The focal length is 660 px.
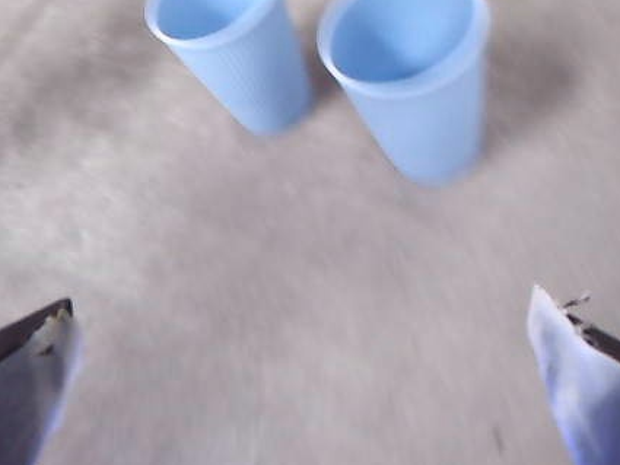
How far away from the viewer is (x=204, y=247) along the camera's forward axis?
17.02 inches

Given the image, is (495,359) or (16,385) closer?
(16,385)

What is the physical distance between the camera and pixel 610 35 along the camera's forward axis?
406mm

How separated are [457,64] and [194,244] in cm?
21.4

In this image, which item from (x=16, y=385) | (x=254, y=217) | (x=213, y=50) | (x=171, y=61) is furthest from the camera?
(x=171, y=61)

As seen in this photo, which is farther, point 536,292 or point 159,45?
point 159,45

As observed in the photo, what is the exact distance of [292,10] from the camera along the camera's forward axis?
0.508 metres

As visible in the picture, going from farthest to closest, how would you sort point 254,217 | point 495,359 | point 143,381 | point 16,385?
point 254,217 > point 143,381 > point 495,359 > point 16,385

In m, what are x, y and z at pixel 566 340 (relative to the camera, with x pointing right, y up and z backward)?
(0.046, -0.019, -0.120)

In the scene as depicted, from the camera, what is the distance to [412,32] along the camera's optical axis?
1.207ft

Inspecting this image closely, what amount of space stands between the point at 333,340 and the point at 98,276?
0.176 metres

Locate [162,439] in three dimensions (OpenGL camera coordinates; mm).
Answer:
(-83, -116, -380)

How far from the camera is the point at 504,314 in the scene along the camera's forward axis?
351 millimetres

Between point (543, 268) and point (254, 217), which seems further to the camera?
point (254, 217)

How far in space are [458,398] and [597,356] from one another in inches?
9.43

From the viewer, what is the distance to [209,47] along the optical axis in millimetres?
366

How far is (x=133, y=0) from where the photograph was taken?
578 millimetres

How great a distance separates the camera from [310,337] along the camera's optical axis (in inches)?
14.95

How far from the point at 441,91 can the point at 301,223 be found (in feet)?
0.458

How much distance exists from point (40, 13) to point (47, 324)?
586 millimetres

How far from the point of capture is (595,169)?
36.9cm

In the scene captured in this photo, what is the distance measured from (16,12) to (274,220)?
0.389 m

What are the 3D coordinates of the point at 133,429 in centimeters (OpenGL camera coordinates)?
(-10.2, -11.3, -38.9)
